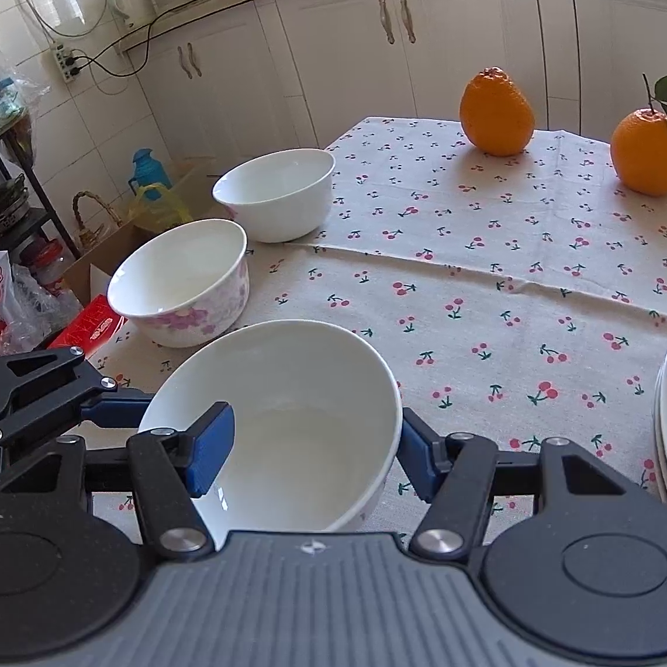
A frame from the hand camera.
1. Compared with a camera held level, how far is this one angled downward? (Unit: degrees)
44°.
